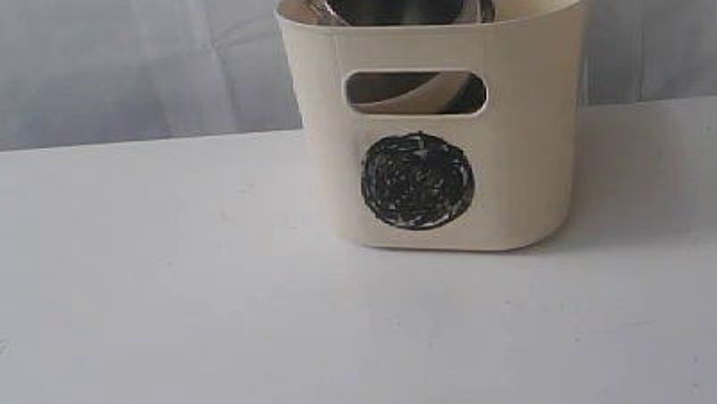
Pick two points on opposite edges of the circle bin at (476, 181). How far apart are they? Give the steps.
Actual size ≈ 15.5 cm
Edges: (295, 87), (576, 87)
Size in the image = 576 − 295 = 281 px
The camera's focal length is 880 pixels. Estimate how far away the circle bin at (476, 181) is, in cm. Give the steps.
Distance = focal length × actual size / size in the image = 880 × 15.5 / 281 = 48.5 cm
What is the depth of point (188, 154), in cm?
70.3
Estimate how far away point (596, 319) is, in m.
0.459
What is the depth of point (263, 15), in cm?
75.5
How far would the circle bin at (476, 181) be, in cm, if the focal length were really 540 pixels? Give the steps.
Distance = focal length × actual size / size in the image = 540 × 15.5 / 281 = 29.8 cm
